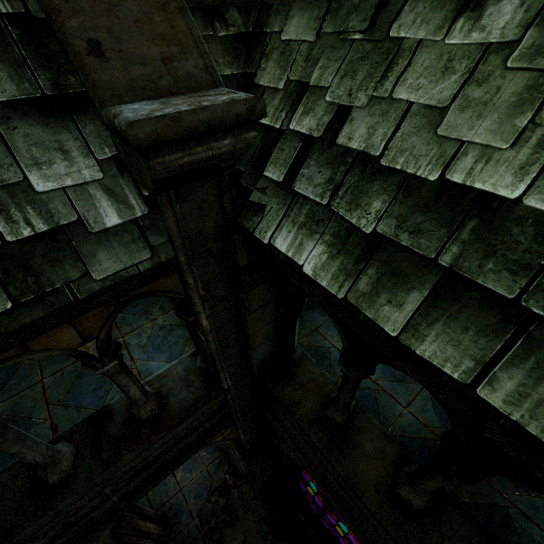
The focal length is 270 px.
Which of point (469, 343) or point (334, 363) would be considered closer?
point (469, 343)

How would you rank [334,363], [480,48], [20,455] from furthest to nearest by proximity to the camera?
[334,363]
[20,455]
[480,48]

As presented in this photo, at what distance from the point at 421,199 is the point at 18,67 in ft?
8.13

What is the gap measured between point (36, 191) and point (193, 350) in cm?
290

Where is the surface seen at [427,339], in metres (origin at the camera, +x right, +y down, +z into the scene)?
(0.74, 0.32, 1.29)

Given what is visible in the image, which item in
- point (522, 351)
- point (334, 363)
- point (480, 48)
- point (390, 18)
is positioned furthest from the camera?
point (334, 363)

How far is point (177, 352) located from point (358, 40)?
16.6ft

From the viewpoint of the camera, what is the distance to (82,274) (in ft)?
5.68

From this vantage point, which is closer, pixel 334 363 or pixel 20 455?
pixel 20 455

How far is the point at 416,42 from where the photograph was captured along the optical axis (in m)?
1.50

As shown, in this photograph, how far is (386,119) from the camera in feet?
5.13

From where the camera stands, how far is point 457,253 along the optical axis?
1259 millimetres

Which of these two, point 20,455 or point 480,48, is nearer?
point 480,48

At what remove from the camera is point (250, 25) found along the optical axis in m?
2.41

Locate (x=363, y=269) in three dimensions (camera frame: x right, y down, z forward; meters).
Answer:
(0.51, -0.01, 1.52)

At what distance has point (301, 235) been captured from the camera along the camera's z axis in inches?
71.2

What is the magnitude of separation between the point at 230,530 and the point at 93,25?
32.0ft

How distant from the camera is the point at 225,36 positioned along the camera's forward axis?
2.33 metres

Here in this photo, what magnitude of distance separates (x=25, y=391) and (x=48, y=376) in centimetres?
35

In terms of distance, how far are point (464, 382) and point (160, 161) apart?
1.68 meters

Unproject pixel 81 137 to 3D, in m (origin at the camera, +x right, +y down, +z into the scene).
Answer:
(-1.26, -0.89, 1.79)

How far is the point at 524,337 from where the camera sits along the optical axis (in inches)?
43.3

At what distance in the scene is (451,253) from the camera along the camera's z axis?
4.19ft
